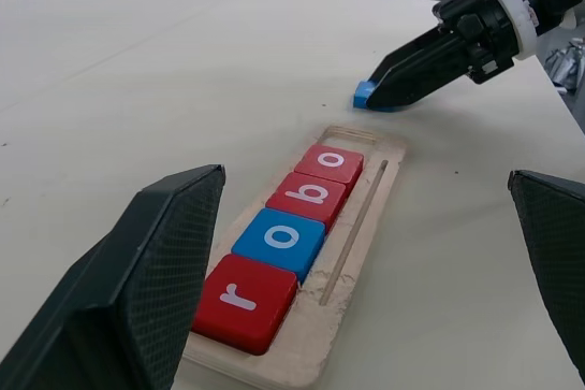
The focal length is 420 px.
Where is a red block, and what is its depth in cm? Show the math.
Location: (303, 196)
Endpoints: (280, 186), (340, 209)
Size in pixels = √((340 − 280)² + (209 − 186)²) = 64 px
True size ≈ 3.0 cm
Depth = focal length × true size / size in pixels = 420 × 3.0 / 64 = 19.7 cm
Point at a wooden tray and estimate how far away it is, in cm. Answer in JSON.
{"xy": [289, 371], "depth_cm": 11.8}
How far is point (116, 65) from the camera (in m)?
0.349
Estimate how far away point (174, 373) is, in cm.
7.5
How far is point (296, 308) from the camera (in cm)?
13.8
